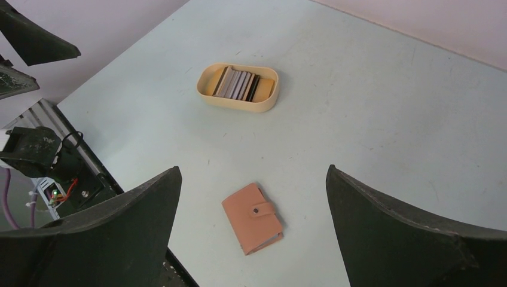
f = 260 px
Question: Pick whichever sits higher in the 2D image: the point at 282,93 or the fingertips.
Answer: the point at 282,93

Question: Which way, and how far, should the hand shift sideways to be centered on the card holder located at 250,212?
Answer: left 7 millimeters

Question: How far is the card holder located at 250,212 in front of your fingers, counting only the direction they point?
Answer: roughly 112 millimeters

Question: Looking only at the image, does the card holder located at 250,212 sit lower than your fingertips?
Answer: yes

